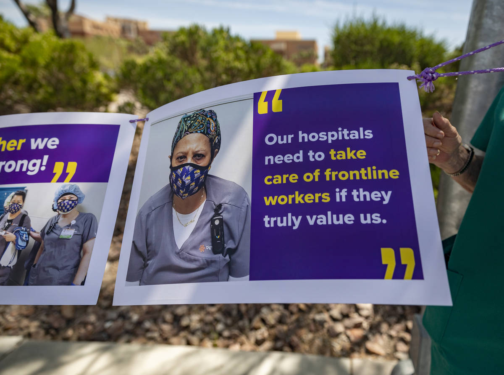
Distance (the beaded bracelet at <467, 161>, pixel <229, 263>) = 49.1 cm
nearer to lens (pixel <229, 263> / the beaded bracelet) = pixel <229, 263>
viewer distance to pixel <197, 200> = 68.5 cm
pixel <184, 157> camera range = 71.6 cm
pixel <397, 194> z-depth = 62.3 cm
